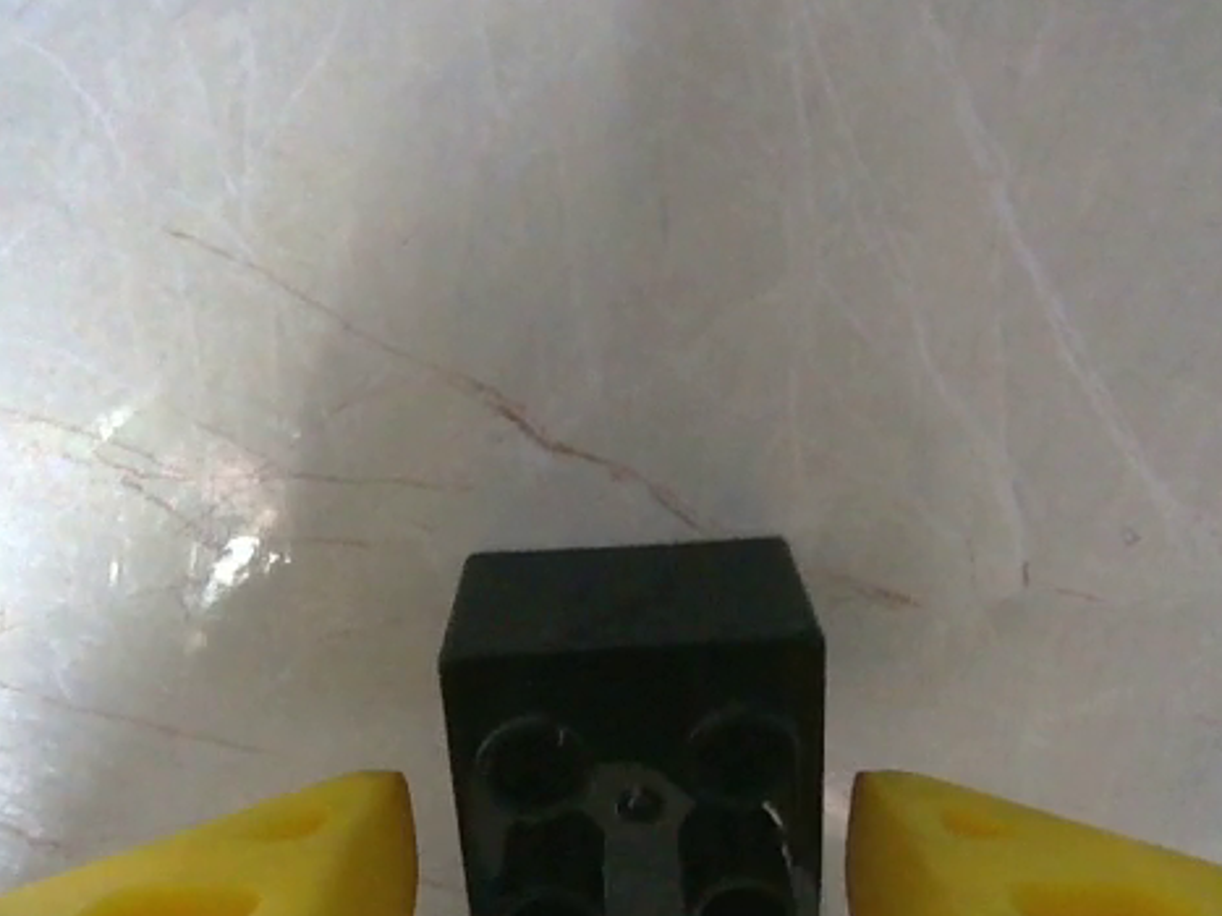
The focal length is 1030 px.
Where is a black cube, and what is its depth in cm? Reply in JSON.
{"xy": [631, 687], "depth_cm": 8.3}
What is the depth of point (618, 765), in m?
0.086
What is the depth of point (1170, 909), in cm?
6.6
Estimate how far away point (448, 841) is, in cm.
11.1
